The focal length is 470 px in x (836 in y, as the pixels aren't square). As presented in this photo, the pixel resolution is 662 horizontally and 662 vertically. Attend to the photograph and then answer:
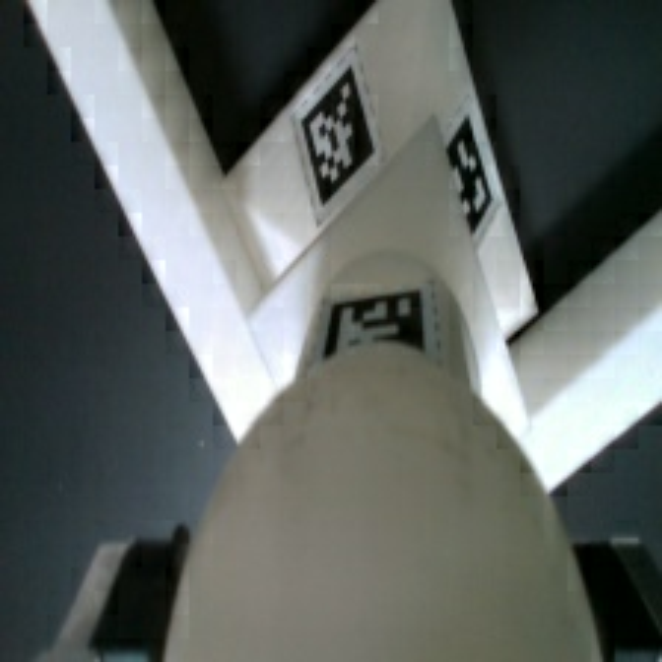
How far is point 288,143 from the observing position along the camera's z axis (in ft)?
0.548

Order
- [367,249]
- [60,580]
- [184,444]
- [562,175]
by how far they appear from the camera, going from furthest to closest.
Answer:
[60,580]
[184,444]
[562,175]
[367,249]

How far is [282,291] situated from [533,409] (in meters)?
0.094

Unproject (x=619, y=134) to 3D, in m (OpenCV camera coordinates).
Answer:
(0.103, -0.039, 0.170)

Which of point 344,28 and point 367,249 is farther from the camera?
point 344,28

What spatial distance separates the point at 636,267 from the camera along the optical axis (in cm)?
15.9

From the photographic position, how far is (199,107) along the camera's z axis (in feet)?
0.564

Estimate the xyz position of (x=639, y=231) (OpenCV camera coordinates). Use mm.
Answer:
(109, -19, 167)

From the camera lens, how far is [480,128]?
163 mm

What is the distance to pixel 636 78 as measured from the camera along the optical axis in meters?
0.165

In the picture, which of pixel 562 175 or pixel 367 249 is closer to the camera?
pixel 367 249

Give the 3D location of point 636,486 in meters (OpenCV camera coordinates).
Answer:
(0.132, 0.040, 0.206)

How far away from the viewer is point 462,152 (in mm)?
160

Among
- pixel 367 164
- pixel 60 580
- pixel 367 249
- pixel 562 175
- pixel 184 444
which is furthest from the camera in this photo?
pixel 60 580

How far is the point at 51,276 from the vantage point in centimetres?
19.1

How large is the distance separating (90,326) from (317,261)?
0.123 m

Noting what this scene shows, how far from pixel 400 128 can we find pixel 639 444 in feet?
0.445

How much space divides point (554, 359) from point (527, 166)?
0.042 meters

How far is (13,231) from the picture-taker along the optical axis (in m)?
0.187

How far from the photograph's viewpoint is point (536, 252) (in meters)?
0.181

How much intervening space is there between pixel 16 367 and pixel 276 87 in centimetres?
13.4

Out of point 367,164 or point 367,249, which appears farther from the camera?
point 367,164
